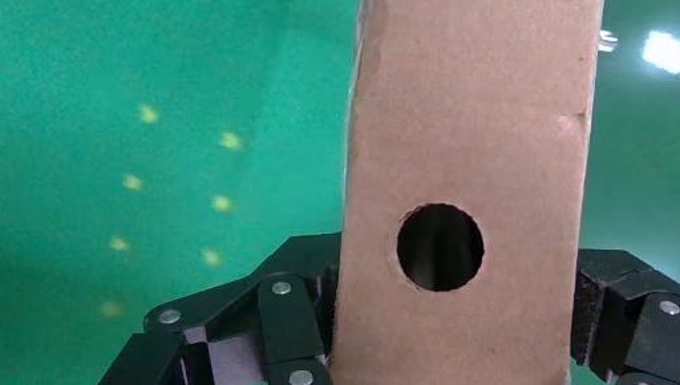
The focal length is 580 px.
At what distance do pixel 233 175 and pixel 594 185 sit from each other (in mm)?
388

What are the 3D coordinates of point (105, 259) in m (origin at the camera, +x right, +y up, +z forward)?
(-0.190, -0.055, 0.494)

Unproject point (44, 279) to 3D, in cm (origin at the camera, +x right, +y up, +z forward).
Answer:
(-23.2, -6.9, 48.3)

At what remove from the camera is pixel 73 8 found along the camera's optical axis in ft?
1.660

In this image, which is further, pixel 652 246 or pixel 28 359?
pixel 652 246

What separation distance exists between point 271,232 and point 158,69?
0.170m

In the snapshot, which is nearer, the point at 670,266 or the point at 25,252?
the point at 25,252

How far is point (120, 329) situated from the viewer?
0.494 meters

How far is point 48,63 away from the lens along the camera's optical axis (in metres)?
0.498

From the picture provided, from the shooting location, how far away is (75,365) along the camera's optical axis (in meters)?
0.483

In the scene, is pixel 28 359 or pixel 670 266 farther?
pixel 670 266

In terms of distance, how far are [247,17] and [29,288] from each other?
29.0 cm

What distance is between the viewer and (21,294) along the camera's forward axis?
0.479m

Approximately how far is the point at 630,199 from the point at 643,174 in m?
0.037

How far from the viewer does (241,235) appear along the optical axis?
522 millimetres

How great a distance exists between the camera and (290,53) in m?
0.547

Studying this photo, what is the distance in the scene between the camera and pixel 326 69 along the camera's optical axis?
554mm
